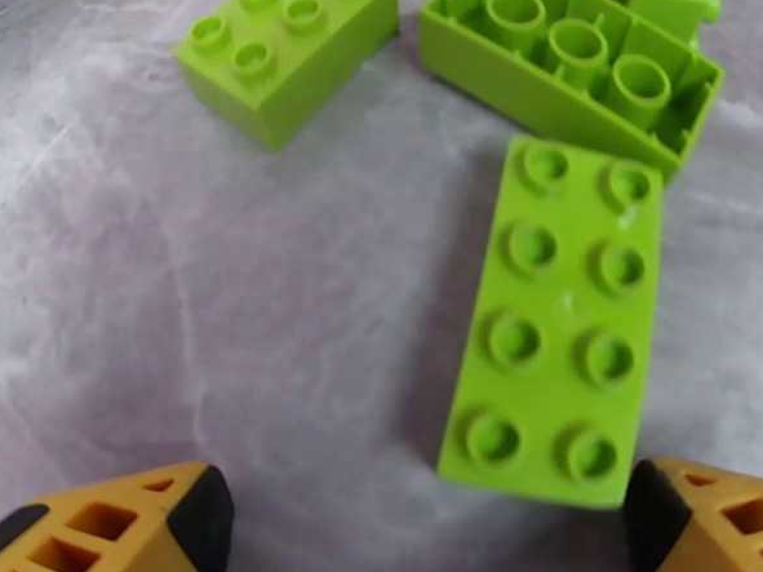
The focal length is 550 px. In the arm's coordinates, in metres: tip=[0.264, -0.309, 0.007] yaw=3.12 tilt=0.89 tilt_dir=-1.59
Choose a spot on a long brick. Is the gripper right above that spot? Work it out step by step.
Long brick: pixel (558, 318)
Spot straight below the gripper: (443, 489)
Gap right in the picture ≈ 0.018 m
Gap up in the picture ≈ 0.028 m
Picture right, in the arm's axes = (cos(yaw), sin(yaw)) = (cos(3.12), sin(3.12)) = (-1.000, 0.022)
Picture up, in the arm's axes = (-sin(yaw), cos(yaw)) = (-0.022, -1.000)
Move = gap right × picture right + gap up × picture up = 0.018 × (-1.000, 0.022) + 0.028 × (-0.022, -1.000) = (-0.019, -0.028) m
Target = tip + move = (0.264, -0.309) + (-0.019, -0.028) = (0.245, -0.337) m
Length of the move = √((-0.019)² + (-0.028)²) = 0.034 m
Lined up (within 0.02 m)? 0.034 ≥ 0.02, so no
